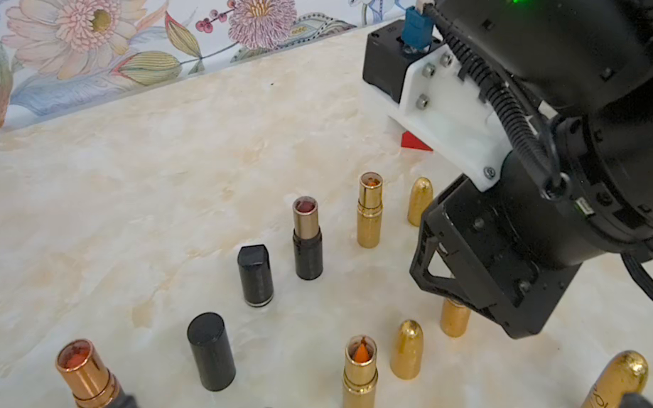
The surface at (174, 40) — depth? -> 56 centimetres
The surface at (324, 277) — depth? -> 36 centimetres
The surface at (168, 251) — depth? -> 38 centimetres
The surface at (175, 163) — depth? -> 45 centimetres
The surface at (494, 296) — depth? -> 20 centimetres
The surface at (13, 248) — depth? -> 39 centimetres
